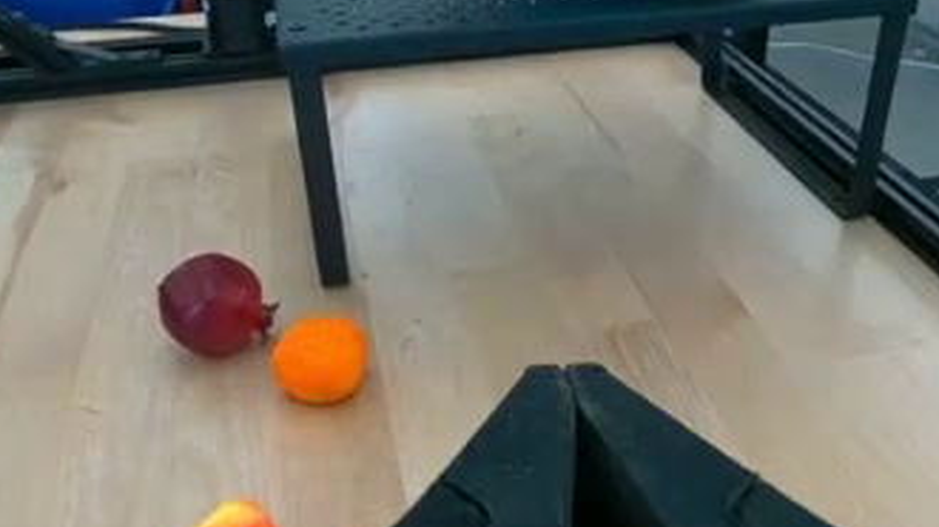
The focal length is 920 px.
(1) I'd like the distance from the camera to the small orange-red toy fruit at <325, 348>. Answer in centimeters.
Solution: Roughly 40.5cm from the viewpoint.
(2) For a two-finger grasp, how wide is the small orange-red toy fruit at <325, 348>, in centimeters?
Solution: Close to 4.1cm.
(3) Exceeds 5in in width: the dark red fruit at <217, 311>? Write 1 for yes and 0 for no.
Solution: 0
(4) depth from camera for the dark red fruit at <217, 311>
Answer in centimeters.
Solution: I'd estimate 42.3cm.
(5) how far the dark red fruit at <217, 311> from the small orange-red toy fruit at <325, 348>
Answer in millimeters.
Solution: 58mm
